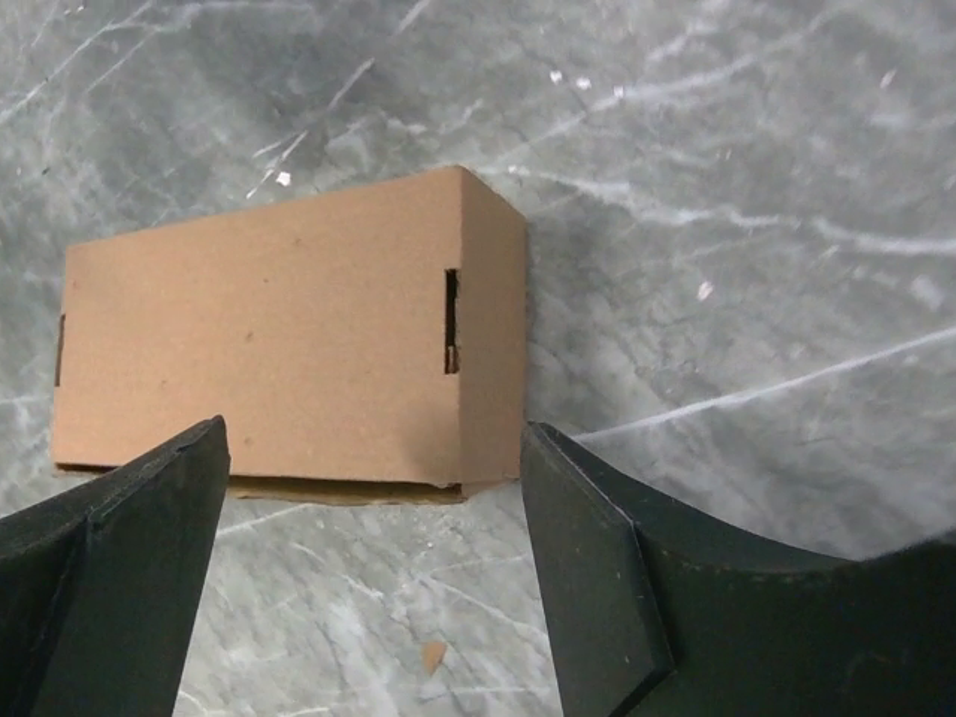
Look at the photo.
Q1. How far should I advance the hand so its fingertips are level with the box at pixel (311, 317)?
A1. About 2 inches.

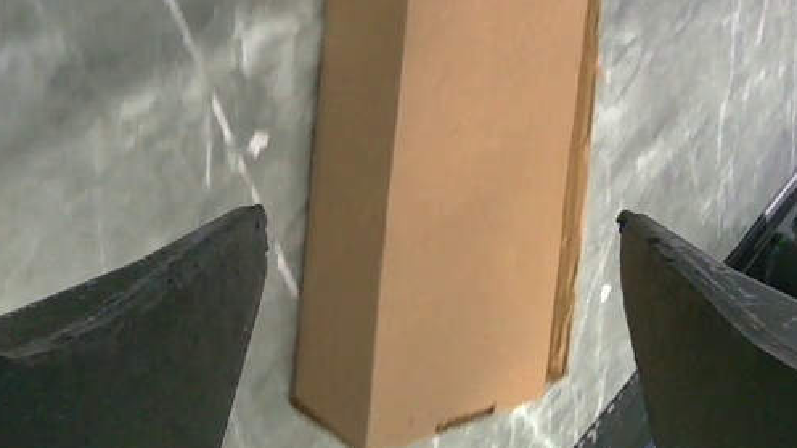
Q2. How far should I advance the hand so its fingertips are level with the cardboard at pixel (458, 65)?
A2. About 3 inches.

